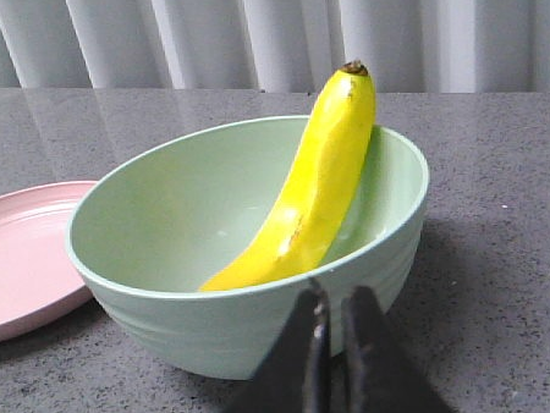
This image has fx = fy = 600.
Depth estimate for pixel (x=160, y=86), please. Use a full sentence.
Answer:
Pixel (x=160, y=86) is at a depth of 89.4 centimetres.
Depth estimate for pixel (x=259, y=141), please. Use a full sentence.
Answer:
Pixel (x=259, y=141) is at a depth of 42.1 centimetres.
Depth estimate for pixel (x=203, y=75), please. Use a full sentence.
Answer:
Pixel (x=203, y=75) is at a depth of 85.2 centimetres.
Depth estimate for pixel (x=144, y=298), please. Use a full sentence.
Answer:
Pixel (x=144, y=298) is at a depth of 26.3 centimetres.
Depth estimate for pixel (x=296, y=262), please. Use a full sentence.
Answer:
Pixel (x=296, y=262) is at a depth of 36.1 centimetres.
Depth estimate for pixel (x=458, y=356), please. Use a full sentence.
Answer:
Pixel (x=458, y=356) is at a depth of 32.6 centimetres.
